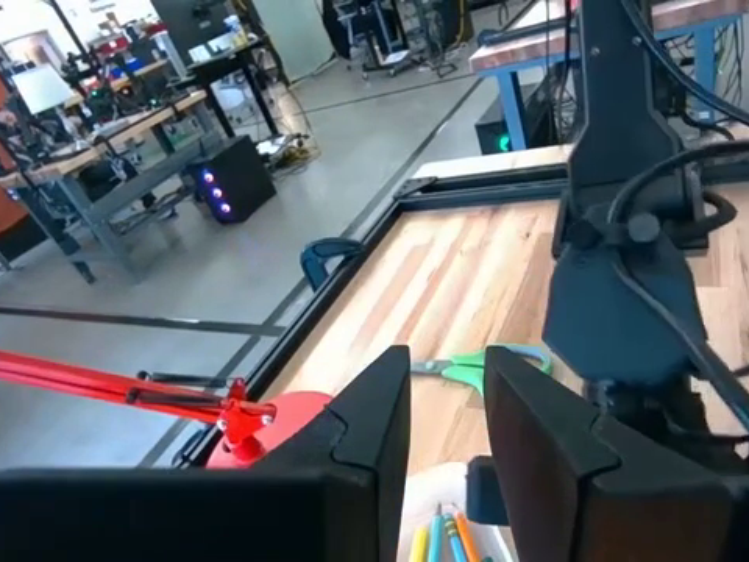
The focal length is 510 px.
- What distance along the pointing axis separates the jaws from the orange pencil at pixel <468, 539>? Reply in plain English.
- In the pointing direction, the distance still to close between the jaws and the orange pencil at pixel <468, 539> is 17.6 cm.
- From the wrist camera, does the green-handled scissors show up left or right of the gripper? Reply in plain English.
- Horizontally, the green-handled scissors are offset from the gripper to the right.
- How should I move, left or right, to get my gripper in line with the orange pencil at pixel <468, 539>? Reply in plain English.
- In this image, the orange pencil at pixel <468, 539> sits on the gripper's right.
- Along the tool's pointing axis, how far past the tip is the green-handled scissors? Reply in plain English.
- Along where the gripper points, the separation between its tips and the green-handled scissors is 34.1 cm.
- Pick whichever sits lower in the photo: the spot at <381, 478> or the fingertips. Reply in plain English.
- In the photo, the spot at <381, 478> appears lower than the fingertips.
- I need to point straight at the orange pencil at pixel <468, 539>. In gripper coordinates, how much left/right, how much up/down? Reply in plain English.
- The sideways and vertical offset from the gripper's axis to the orange pencil at pixel <468, 539> is 3.3 cm right and 23.3 cm down.
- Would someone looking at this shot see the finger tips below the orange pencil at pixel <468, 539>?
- No.
